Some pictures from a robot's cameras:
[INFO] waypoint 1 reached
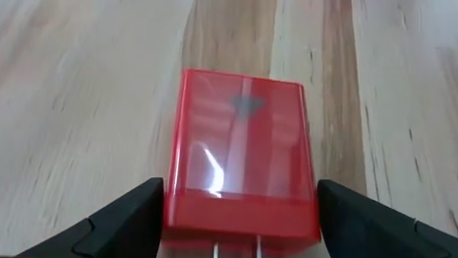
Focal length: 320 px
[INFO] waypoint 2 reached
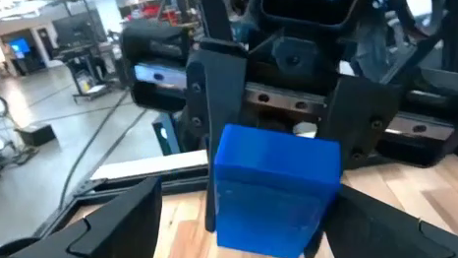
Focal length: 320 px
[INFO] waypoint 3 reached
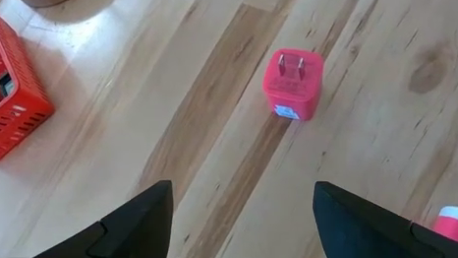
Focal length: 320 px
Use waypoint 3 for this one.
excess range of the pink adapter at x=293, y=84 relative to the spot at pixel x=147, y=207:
12.3 centimetres
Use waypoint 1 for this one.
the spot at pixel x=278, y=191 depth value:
9.5 centimetres
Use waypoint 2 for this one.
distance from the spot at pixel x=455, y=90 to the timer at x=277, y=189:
10.9 centimetres
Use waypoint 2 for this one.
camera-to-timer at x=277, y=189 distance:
9.0 centimetres
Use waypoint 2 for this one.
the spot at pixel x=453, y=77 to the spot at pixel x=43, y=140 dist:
410.7 centimetres
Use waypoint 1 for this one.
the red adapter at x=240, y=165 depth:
9.7 centimetres
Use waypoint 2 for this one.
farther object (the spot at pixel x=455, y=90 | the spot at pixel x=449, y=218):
The spot at pixel x=449, y=218
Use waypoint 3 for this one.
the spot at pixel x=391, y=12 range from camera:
24.3 centimetres
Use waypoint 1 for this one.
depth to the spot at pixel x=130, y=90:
13.3 centimetres
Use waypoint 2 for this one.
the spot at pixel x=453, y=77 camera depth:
15.2 centimetres
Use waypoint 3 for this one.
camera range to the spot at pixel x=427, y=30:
23.2 centimetres
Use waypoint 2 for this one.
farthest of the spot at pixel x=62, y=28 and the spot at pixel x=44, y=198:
The spot at pixel x=62, y=28
